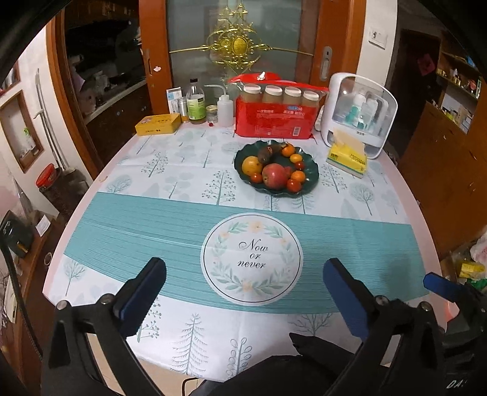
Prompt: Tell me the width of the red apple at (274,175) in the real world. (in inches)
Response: 2.3 inches

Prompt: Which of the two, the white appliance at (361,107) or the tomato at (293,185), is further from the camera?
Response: the white appliance

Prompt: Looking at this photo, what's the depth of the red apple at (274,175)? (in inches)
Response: 16.7 inches

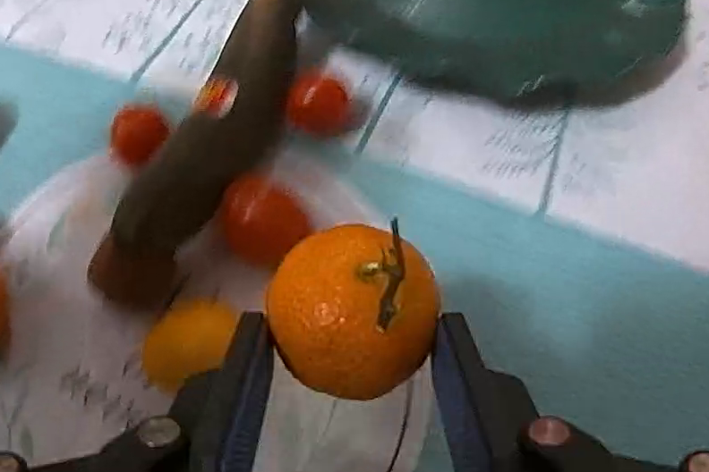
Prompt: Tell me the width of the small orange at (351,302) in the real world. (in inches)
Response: 1.4 inches

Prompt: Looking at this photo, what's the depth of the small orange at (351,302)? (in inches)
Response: 4.2 inches

